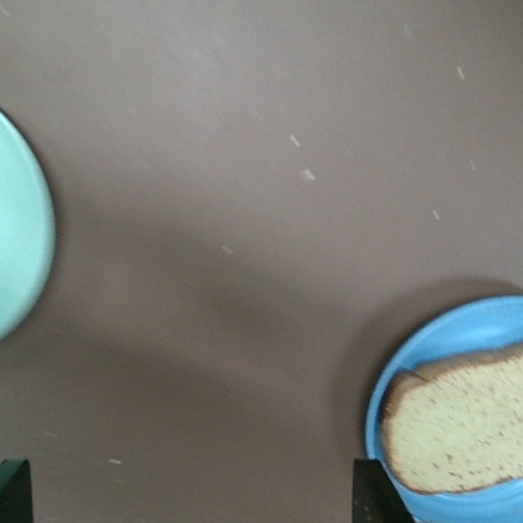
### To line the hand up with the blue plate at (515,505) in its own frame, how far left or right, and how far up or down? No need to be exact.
24 cm to the right, 15 cm down

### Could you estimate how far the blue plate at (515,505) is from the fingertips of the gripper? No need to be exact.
38 cm

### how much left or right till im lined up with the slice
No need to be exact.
19 cm to the right

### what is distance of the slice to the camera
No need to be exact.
40 cm

